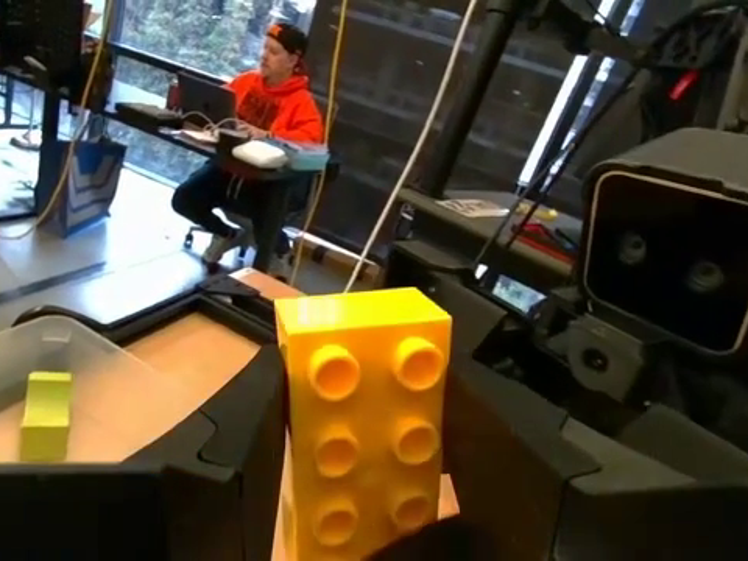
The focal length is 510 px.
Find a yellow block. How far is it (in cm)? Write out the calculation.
Location: (50, 384)
Edge pixels: (24, 414), (69, 419)
Apparent size = √((69 - 24)² + (419 - 414)²) = 45 px
Actual size ≈ 3.1 cm
Depth = focal length · actual size / apparent size = 510 · 3.1 / 45 = 35.1 cm
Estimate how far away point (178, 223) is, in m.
3.26
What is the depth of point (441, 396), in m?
0.09
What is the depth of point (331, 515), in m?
0.10
